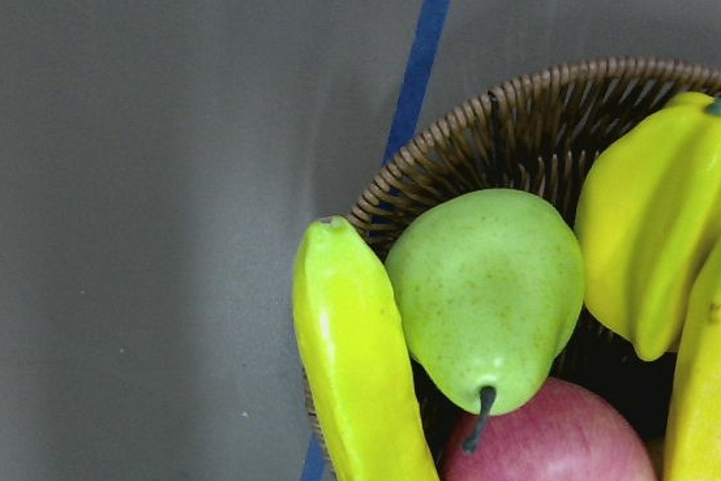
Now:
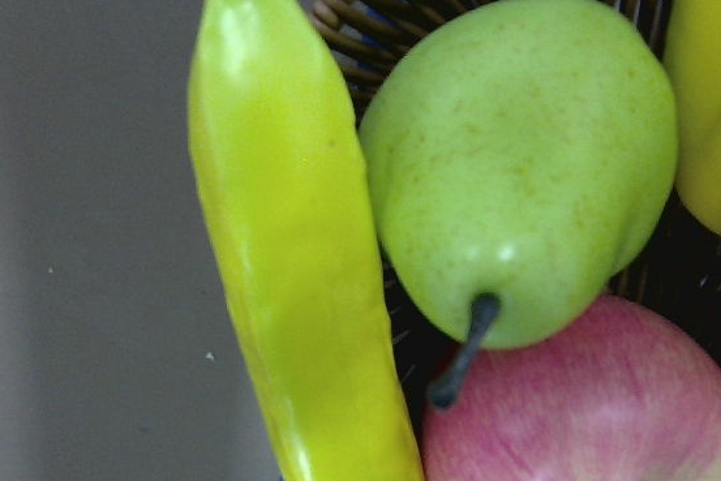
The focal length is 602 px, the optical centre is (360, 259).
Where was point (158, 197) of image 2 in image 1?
[214, 296]
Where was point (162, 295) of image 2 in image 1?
[209, 368]
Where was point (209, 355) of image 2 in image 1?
[244, 413]
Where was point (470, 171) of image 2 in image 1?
[474, 313]
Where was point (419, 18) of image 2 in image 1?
[425, 193]
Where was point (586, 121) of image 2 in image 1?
[536, 281]
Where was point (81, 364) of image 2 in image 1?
[136, 424]
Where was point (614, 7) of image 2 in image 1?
[542, 180]
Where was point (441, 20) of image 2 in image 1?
[439, 194]
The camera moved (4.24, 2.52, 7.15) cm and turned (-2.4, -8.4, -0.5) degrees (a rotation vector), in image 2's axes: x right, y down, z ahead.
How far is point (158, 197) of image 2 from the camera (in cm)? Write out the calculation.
In image 1: (214, 296)
Lens distortion: small
With the camera's turn undone = (214, 296) rotated by (2.4, 8.4, 0.5) degrees = (305, 269)
Parallax in x = 305 − 158 = 147 px
Pixels from centre = 305 − 360 = -55 px
Depth = (focal length × move right − pixels from centre × move ahead) / parallax = (602 × 4.24 − (-55) × 7.15) / 147 = (2552.48 − (-393.25)) / 147 = 2945.73 / 147 = 20.0 cm
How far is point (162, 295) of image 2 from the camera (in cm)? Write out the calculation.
In image 1: (209, 368)
Lens distortion: small
With the camera's turn undone = (209, 368) rotated by (2.4, 8.4, 0.5) degrees = (300, 339)
Parallax in x = 300 − 162 = 138 px
Pixels from centre = 300 − 360 = -60 px
Depth = (focal length × move right − pixels from centre × move ahead) / parallax = (602 × 4.24 − (-60) × 7.15) / 138 = (2552.48 − (-429)) / 138 = 2981.48 / 138 = 21.6 cm
